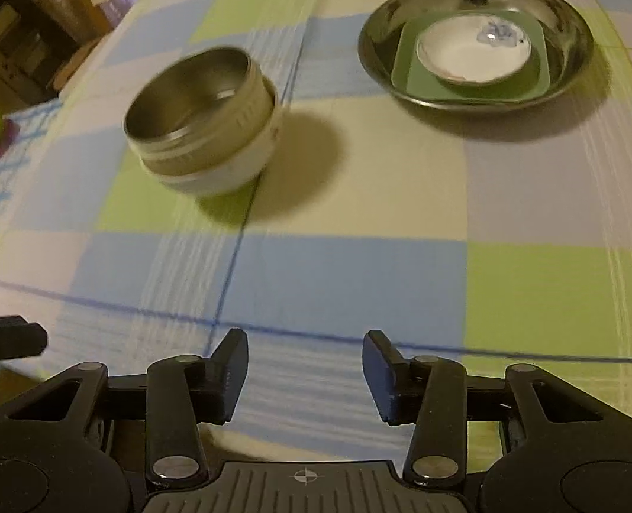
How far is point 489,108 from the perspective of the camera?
292 millimetres

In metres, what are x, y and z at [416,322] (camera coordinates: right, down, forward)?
(0.063, 0.042, 0.272)

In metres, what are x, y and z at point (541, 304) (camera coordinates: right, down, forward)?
(0.141, 0.031, 0.250)

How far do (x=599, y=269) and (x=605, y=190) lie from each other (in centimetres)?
6.5

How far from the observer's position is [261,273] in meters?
0.33

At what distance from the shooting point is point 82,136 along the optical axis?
51.3 cm

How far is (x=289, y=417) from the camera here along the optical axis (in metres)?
0.27

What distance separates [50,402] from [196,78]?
1.132 feet

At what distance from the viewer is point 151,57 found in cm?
55.9

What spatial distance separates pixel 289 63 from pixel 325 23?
0.08m

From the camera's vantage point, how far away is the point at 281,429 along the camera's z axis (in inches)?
10.41

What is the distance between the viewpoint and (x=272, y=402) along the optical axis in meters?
0.28

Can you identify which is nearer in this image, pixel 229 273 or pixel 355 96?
pixel 229 273

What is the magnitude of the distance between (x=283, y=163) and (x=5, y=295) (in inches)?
13.81

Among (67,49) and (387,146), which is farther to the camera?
(67,49)

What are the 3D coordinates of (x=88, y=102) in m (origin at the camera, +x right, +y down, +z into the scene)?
(-0.332, -0.222, 0.556)

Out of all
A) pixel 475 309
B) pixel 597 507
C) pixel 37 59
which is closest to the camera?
pixel 597 507

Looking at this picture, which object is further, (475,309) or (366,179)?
(366,179)

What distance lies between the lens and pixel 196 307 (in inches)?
13.02

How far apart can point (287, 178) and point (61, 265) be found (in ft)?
0.84

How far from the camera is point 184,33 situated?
56.4 centimetres

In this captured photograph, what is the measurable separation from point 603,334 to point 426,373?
0.20 meters

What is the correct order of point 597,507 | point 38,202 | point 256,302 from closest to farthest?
point 597,507 < point 256,302 < point 38,202
